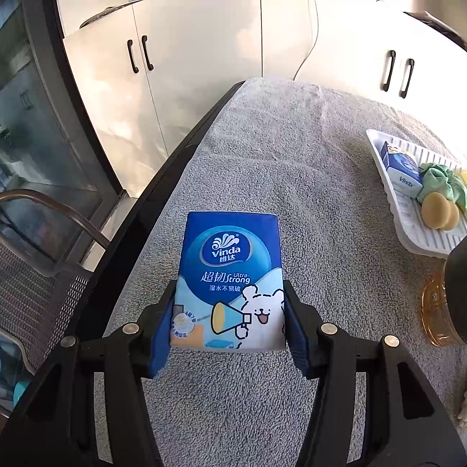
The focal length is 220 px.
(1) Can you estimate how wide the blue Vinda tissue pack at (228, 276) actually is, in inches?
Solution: My estimate is 2.0 inches.
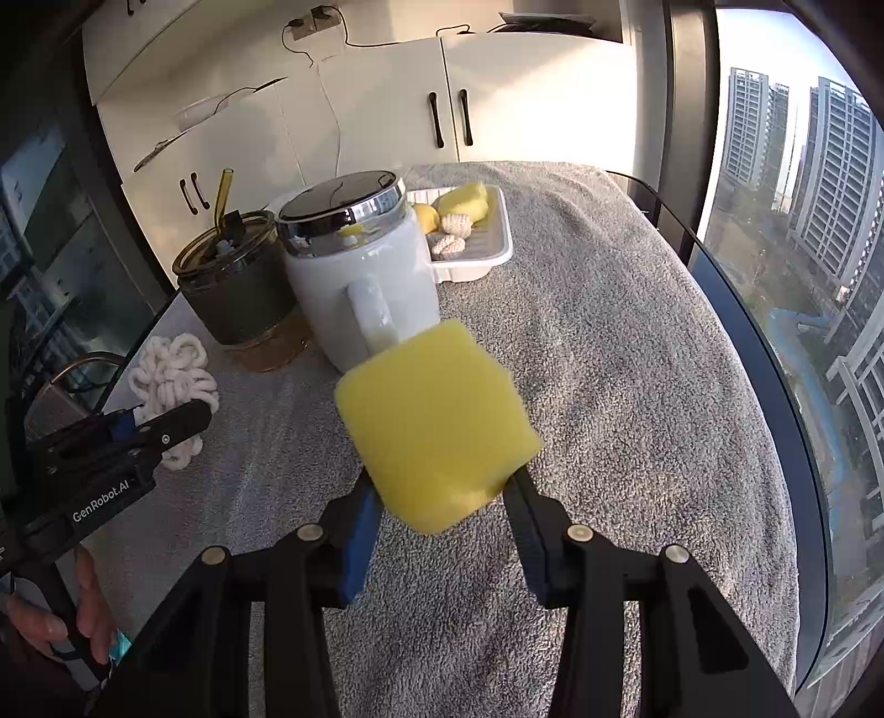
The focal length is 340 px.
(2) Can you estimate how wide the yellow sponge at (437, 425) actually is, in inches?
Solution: My estimate is 2.3 inches.
